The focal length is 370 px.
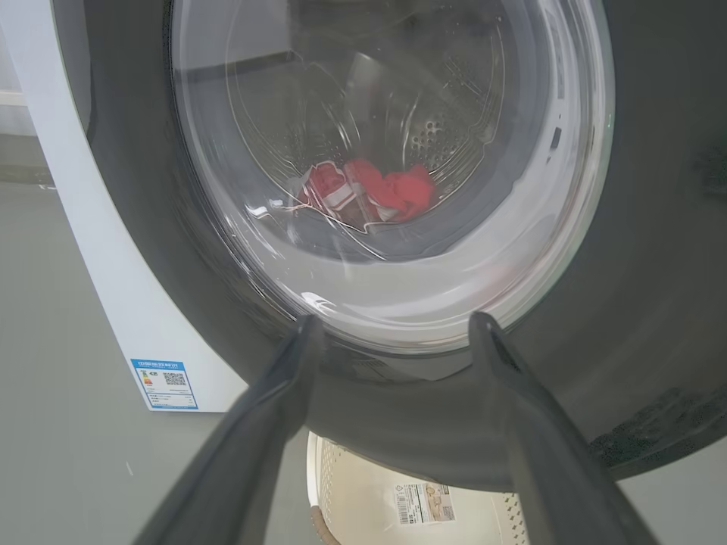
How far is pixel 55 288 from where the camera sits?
0.814 m

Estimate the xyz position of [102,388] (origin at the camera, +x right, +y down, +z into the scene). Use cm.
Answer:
(-43.1, 19.3, 63.6)

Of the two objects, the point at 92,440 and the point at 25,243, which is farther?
the point at 25,243

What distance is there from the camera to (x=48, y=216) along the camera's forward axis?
100.5 centimetres

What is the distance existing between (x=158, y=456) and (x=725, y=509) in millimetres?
860

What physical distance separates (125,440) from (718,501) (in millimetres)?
914

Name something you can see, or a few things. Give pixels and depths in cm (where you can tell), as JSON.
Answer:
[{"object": "basket", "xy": [363, 492], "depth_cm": 51.4}, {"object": "clothes", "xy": [371, 193]}]

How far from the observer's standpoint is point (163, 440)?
1.875 ft

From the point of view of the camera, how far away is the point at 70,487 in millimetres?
510

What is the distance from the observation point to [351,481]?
20.67 inches

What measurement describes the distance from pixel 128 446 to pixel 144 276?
293 millimetres

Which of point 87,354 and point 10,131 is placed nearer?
point 87,354

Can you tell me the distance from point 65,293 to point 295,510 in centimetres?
67.7

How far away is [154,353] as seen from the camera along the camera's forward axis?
1.700 feet

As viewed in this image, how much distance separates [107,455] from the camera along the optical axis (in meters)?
0.550

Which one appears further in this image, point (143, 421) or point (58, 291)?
point (58, 291)

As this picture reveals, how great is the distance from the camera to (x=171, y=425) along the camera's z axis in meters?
0.592

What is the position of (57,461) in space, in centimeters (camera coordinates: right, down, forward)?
(-43.2, 26.7, 53.7)
